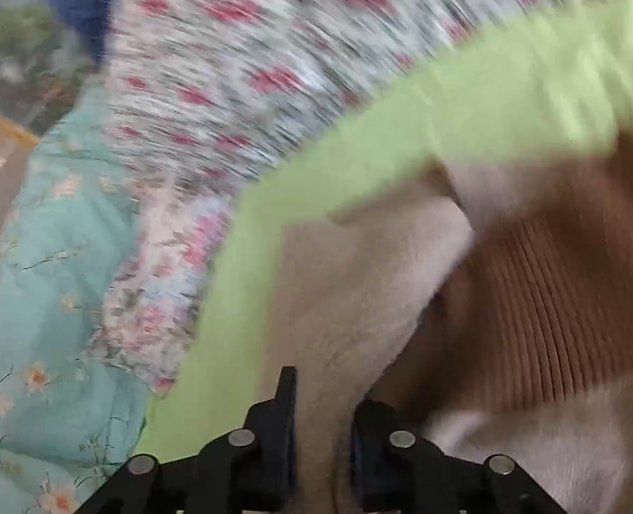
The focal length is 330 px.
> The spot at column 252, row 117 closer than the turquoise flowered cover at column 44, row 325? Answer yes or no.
Yes
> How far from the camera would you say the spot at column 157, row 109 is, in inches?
15.7 in
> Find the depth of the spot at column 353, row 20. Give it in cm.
23.9 cm
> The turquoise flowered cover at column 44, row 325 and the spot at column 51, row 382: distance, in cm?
11.5 cm
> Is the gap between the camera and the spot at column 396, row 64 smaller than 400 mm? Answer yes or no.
Yes
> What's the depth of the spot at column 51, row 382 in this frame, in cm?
45.6 cm
